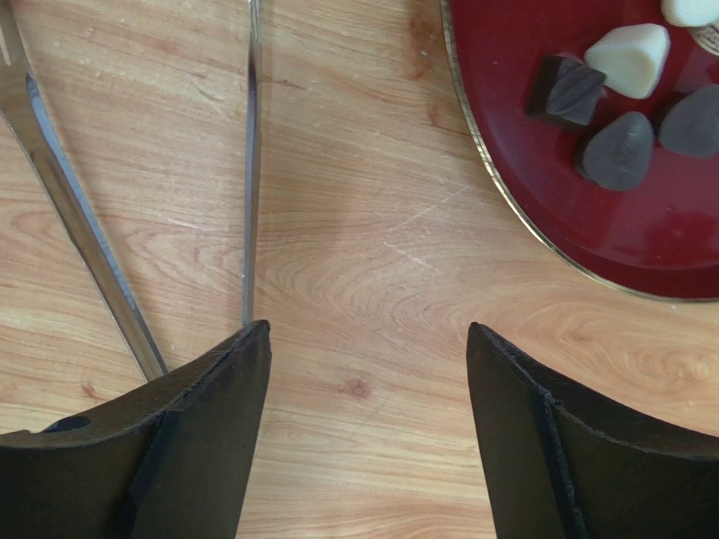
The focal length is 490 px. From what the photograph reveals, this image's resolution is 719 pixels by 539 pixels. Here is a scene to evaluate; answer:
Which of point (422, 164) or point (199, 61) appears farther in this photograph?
point (422, 164)

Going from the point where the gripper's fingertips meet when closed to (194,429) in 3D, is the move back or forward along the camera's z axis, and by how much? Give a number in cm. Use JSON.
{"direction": "back", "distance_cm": 6.3}

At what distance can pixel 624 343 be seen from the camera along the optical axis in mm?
275

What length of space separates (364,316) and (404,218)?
0.053 metres

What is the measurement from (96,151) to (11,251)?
5.9 cm

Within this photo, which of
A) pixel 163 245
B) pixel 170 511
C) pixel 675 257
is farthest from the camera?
pixel 675 257

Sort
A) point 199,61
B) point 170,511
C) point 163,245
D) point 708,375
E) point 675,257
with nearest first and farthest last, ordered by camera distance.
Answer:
point 170,511 < point 199,61 < point 163,245 < point 675,257 < point 708,375

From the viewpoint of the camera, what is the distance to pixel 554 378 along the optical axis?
0.099 metres

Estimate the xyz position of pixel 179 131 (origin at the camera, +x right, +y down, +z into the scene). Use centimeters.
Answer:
(-7.5, -5.8, 20.5)

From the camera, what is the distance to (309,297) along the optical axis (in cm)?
23.8

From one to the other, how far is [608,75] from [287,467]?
25.1 centimetres

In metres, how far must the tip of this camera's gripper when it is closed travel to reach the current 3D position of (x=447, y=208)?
0.106

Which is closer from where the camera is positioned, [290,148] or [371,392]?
[290,148]

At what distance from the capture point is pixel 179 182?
8.35 inches

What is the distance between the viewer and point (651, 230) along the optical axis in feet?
0.819

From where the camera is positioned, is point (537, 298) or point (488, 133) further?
point (537, 298)

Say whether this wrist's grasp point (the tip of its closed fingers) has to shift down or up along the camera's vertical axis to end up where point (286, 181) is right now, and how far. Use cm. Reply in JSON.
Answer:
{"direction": "up", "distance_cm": 6.0}

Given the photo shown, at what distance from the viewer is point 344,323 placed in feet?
0.805

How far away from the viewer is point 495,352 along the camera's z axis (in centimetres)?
11.7

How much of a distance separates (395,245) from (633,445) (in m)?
0.178

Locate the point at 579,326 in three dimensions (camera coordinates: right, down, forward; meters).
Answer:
(0.122, 0.032, 0.267)

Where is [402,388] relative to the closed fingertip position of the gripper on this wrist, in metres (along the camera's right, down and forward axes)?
(0.021, 0.044, 0.114)

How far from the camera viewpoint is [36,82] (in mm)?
192

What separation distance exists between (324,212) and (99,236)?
3.90 inches

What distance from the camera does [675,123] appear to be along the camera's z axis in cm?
21.3

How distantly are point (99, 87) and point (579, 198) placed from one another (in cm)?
22.0

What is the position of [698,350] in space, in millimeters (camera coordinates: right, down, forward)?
(204, 49, 285)
